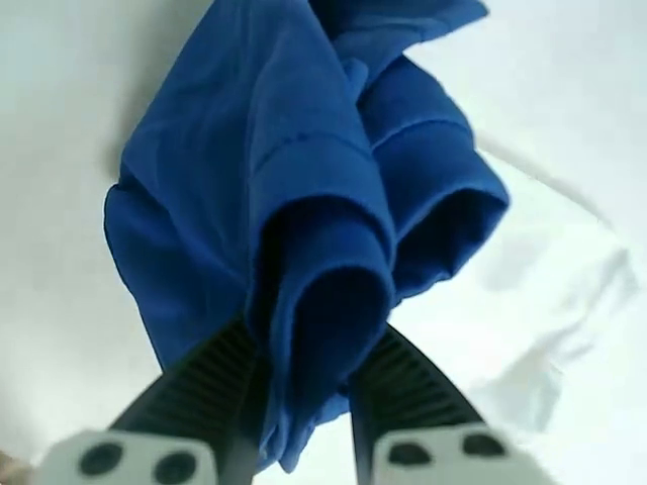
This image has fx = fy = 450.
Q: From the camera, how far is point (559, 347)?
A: 9.9 in
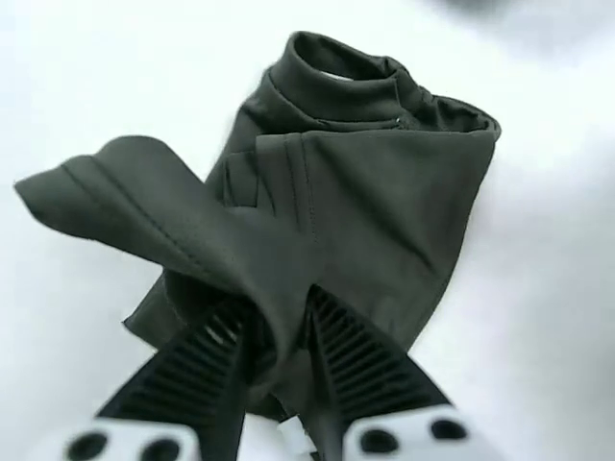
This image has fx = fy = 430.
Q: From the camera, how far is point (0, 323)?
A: 10.3 in
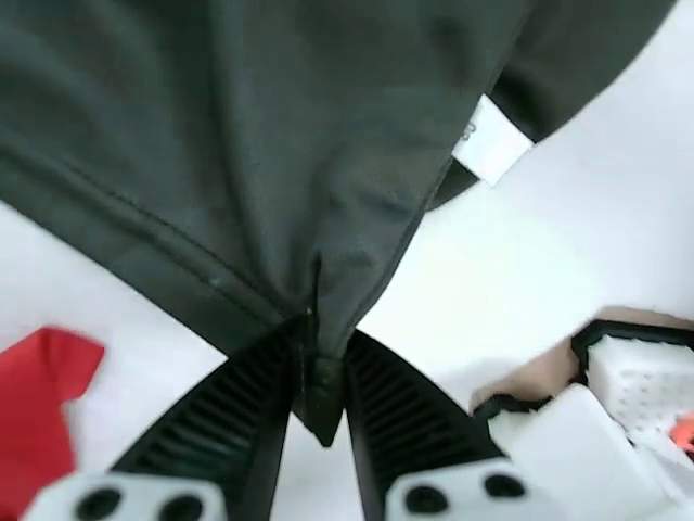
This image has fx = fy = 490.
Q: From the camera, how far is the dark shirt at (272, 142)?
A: 5.4 in
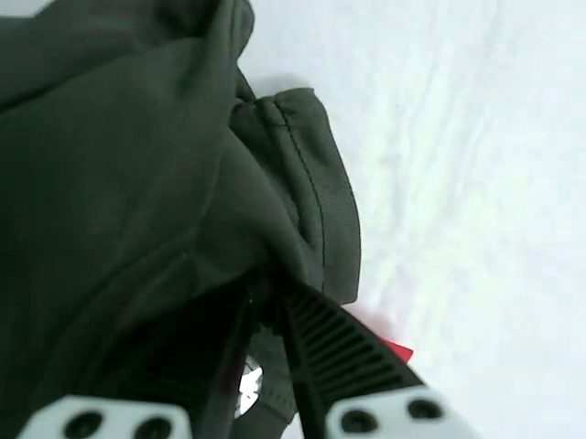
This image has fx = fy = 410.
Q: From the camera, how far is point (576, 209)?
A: 6.0 in
